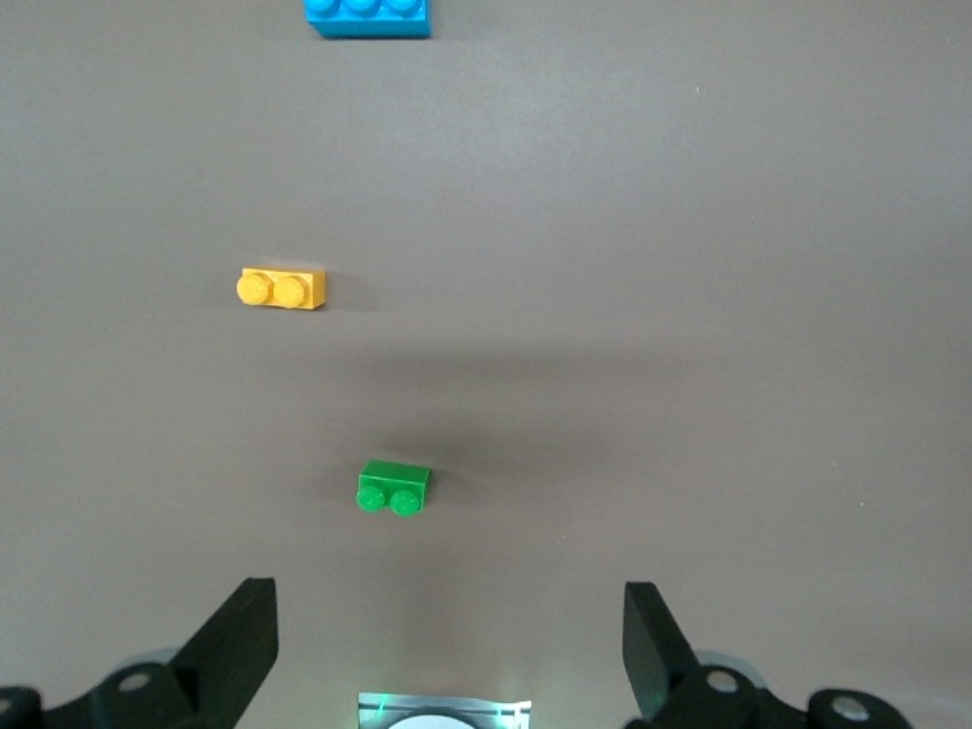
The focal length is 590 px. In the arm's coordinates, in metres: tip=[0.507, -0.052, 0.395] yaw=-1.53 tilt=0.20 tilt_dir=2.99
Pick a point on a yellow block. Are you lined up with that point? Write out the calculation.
Yellow block: pixel (261, 287)
Where the gripper would land: (495, 319)
Error right in the image ~ -0.197 m
Error up in the image ~ 0.038 m
Image right, in the arm's axes = (cos(yaw), sin(yaw)) = (cos(-1.53), sin(-1.53)) = (0.041, -0.999)
Image up, in the arm's axes = (-sin(yaw), cos(yaw)) = (0.999, 0.041)
Move = error right * image right + error up * image up = -0.197 * (0.041, -0.999) + 0.038 * (0.999, 0.041) = (0.030, 0.198) m
Goal = tip + move = (0.507, -0.052) + (0.030, 0.198) = (0.537, 0.146) m
Distance to move = sqrt(0.030**2 + 0.198**2) = 0.200 m
Lined up (within 0.02 m)? 0.200 >= 0.02, so no
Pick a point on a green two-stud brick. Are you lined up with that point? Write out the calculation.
Green two-stud brick: pixel (386, 485)
Where the gripper would land: (495, 319)
Error right in the image ~ -0.101 m
Error up in the image ~ -0.145 m
Image right, in the arm's axes = (cos(yaw), sin(yaw)) = (cos(-1.53), sin(-1.53)) = (0.041, -0.999)
Image up, in the arm's axes = (-sin(yaw), cos(yaw)) = (0.999, 0.041)
Move = error right * image right + error up * image up = -0.101 * (0.041, -0.999) + (-0.145) * (0.999, 0.041) = (-0.149, 0.095) m
Goal = tip + move = (0.507, -0.052) + (-0.149, 0.095) = (0.358, 0.043) m
Distance to move = sqrt((-0.149)**2 + 0.095**2) = 0.177 m
Lined up (within 0.02 m)? 0.177 >= 0.02, so no
